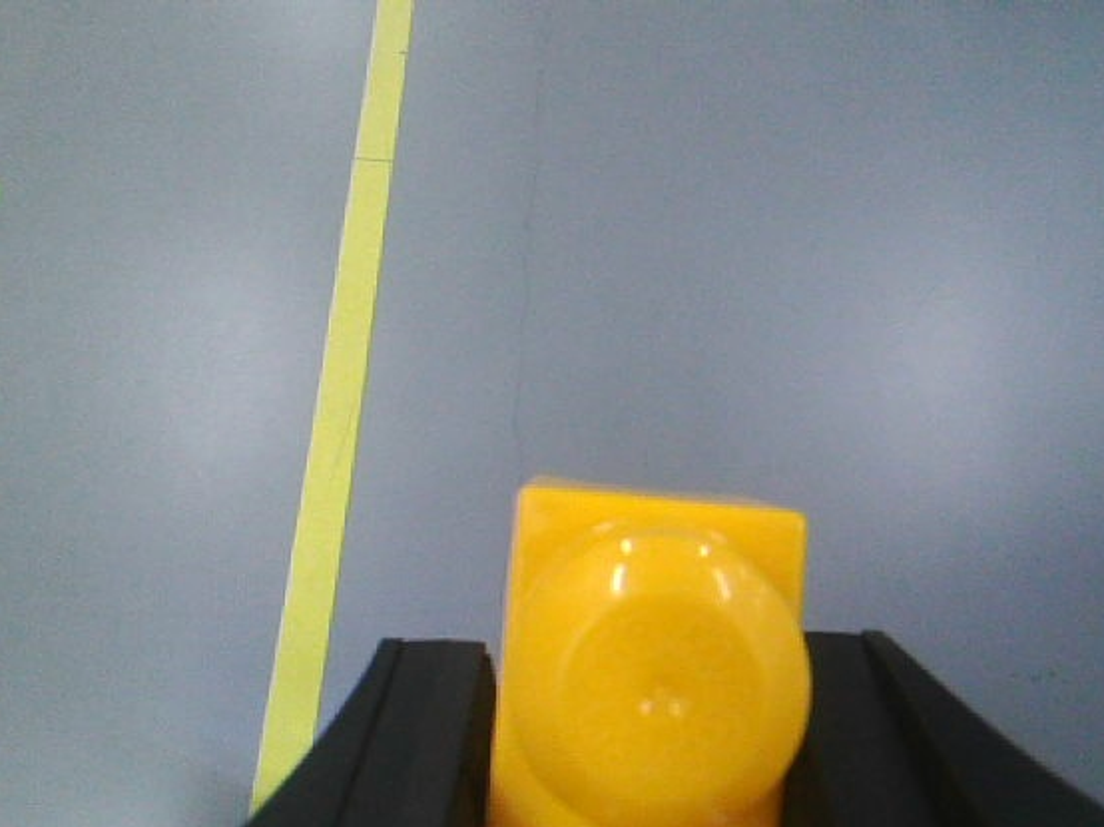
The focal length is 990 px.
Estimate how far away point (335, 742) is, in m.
0.092
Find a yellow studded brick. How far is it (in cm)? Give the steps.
Pixel: (664, 549)
Opposite edges: (497, 717), (800, 745)
Size in the image = √((800 − 497)² + (745 − 717)²) = 304 px
Physical size ≈ 3.2 cm
Depth = focal length × physical size / size in the image = 990 × 3.2 / 304 = 10.4 cm
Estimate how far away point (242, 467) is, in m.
1.189
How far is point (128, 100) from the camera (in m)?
1.337
